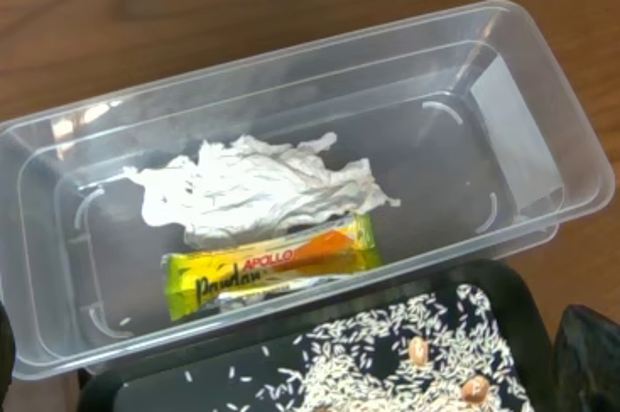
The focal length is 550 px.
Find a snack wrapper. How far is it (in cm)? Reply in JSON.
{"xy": [326, 249], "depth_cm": 35.2}
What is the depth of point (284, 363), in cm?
34.7
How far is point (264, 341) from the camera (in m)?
0.351
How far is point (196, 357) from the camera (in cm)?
34.7
